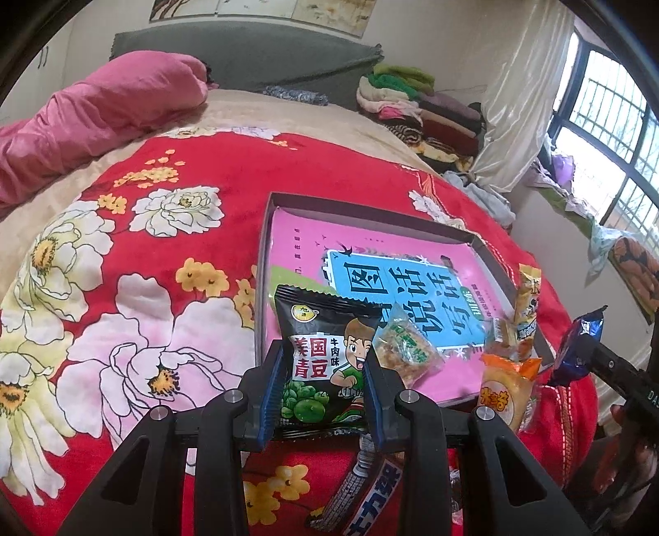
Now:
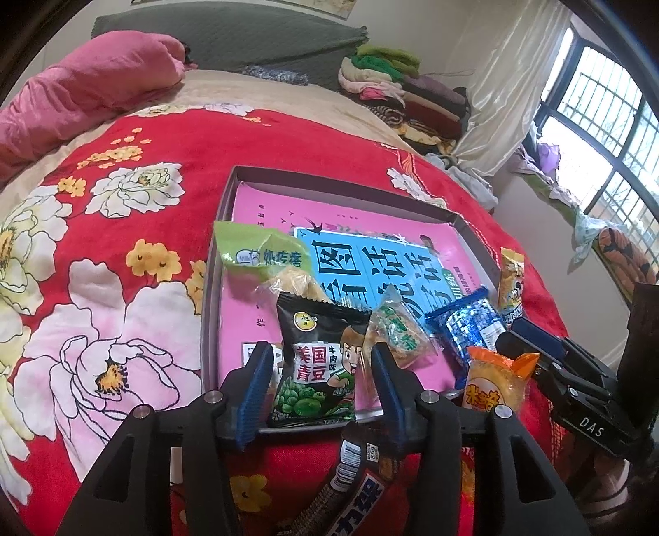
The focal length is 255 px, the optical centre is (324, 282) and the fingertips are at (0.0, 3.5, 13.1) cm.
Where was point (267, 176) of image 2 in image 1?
[301, 202]
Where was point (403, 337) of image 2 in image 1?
[414, 352]
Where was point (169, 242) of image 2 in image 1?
[216, 262]
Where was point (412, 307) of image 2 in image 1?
[433, 322]
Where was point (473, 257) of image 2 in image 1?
[489, 275]
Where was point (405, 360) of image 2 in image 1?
[418, 372]
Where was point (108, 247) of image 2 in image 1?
[158, 264]
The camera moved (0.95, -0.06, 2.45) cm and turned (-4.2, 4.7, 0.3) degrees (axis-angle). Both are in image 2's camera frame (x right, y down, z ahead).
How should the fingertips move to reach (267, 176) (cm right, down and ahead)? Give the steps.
Same point in image 1: (301, 202)
Lens distortion: too large to triangulate
Depth by eye ≈ 23.7 cm
Right of the camera ≈ -5.7 cm
Down from the camera ≈ -10.7 cm
From the fingertips = (right, down, depth) − fingertips = (-5.7, -10.7, 23.7) − (0.0, 3.5, 13.1) = (-5.7, -14.2, 10.6) cm
Would closing now pinch that exact spot? no
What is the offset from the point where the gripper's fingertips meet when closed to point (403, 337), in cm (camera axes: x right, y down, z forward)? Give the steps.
Same point in image 1: (414, 352)
Lens distortion: too large to triangulate
Depth by eye ≈ 14.8 cm
Right of the camera ≈ 4.9 cm
Down from the camera ≈ 3.4 cm
From the fingertips = (right, down, depth) − fingertips = (4.9, 3.4, 14.8) − (0.0, 3.5, 13.1) = (4.9, -0.1, 1.7) cm
Would closing now pinch that exact spot? no
